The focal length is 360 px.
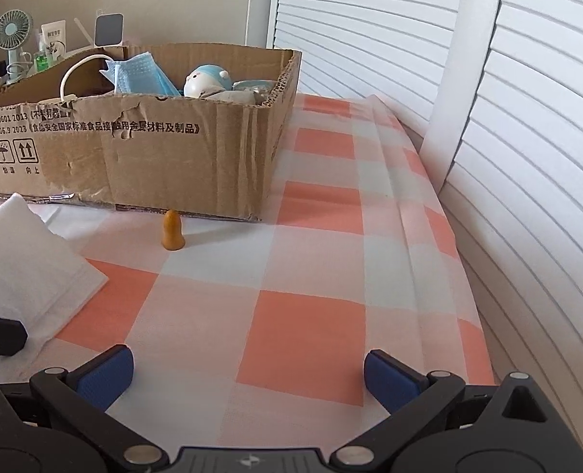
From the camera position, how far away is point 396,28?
0.432 metres

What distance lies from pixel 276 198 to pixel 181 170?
2.89 inches

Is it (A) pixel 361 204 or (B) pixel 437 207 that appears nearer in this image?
(A) pixel 361 204

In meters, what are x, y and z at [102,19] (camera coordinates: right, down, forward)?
(-0.389, -0.489, 0.600)

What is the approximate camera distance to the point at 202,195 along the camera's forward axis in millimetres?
208

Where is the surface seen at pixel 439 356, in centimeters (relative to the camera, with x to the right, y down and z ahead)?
(7.5, 5.7, 16.1)

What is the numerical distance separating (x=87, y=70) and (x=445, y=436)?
46.7cm

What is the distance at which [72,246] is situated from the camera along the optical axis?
19.0cm

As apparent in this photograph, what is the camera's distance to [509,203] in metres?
0.276

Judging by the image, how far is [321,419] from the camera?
0.427 ft

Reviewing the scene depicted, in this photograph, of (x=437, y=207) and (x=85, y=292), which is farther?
(x=437, y=207)

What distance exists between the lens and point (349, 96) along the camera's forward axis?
59.0 cm

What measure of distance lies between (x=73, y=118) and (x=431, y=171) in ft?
1.114

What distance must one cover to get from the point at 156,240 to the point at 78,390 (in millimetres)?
134

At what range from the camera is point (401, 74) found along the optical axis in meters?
0.448

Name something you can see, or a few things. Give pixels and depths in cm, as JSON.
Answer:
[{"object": "small plush doll", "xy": [209, 82], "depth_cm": 30.8}, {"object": "cloth", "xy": [7, 264], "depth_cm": 13.9}, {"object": "small fan", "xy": [13, 33], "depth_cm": 54.0}]

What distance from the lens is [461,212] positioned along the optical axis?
0.338m

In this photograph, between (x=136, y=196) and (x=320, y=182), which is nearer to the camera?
(x=136, y=196)
